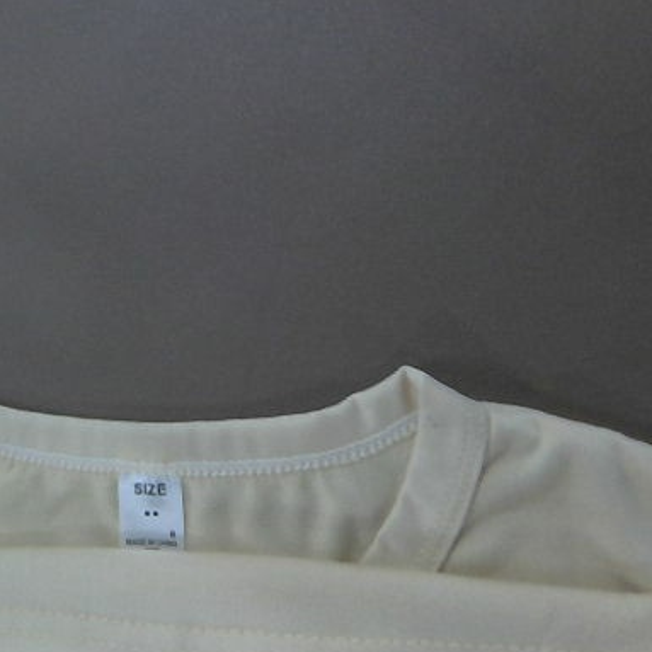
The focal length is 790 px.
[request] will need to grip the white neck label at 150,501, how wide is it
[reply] 20 millimetres
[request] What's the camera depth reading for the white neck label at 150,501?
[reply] 236 millimetres
